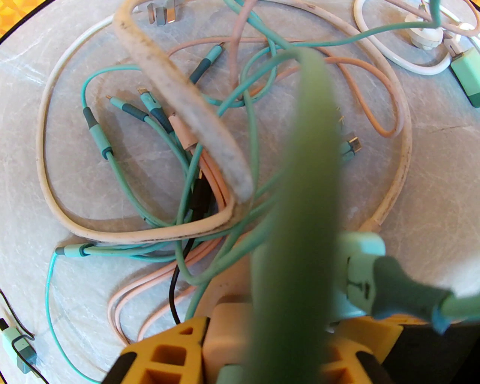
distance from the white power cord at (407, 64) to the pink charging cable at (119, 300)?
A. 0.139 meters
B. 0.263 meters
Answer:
B. 0.263 meters
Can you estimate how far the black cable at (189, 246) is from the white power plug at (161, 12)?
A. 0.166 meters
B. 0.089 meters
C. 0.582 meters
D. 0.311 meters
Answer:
A. 0.166 meters
